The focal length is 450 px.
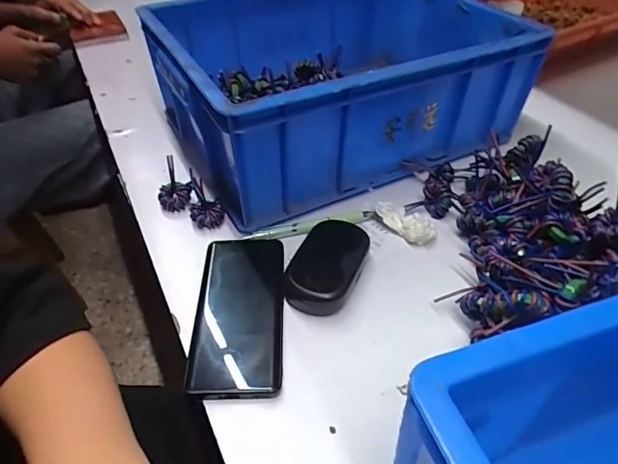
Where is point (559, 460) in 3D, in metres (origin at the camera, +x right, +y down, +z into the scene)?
(0.165, 0.151, 0.297)

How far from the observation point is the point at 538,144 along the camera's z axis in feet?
1.540

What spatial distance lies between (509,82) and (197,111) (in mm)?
368

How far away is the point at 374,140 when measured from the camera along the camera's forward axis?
0.488 metres

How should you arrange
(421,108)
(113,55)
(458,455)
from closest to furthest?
(458,455)
(421,108)
(113,55)

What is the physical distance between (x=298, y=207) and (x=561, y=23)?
724 millimetres

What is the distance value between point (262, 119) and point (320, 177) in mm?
113

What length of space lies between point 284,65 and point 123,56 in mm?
303

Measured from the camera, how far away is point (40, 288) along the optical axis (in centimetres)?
31.9

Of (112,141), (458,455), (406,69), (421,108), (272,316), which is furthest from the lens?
(112,141)

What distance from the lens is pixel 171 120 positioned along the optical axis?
593mm

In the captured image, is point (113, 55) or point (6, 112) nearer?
point (113, 55)

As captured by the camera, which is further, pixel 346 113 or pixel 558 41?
pixel 558 41

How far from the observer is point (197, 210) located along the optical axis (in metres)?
0.479

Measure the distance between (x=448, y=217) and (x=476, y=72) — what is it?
164 mm

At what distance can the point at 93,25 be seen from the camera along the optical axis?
80.6cm

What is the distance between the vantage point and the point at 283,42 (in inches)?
26.09

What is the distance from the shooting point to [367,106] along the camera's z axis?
1.472 feet

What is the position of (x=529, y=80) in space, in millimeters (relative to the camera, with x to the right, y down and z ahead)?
(274, -189, 560)

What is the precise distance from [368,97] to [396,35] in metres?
0.469

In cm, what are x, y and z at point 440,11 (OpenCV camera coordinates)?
(23.2, -38.9, 79.5)

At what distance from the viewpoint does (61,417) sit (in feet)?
0.829

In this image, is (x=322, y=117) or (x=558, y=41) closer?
(x=322, y=117)
